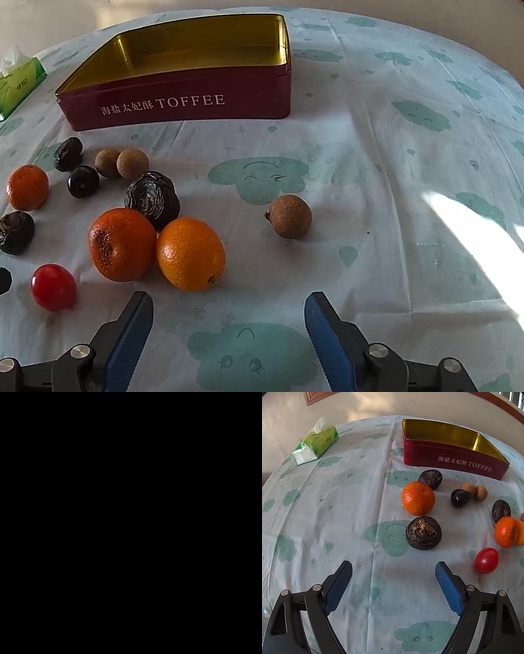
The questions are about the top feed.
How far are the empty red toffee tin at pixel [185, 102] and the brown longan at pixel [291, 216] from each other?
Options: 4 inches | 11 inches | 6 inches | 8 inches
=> 6 inches
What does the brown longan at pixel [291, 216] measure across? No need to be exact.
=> 1 inch
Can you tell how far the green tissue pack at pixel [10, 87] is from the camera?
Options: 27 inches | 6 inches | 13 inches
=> 13 inches
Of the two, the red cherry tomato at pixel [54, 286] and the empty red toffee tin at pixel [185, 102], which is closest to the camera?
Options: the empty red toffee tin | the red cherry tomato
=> the red cherry tomato
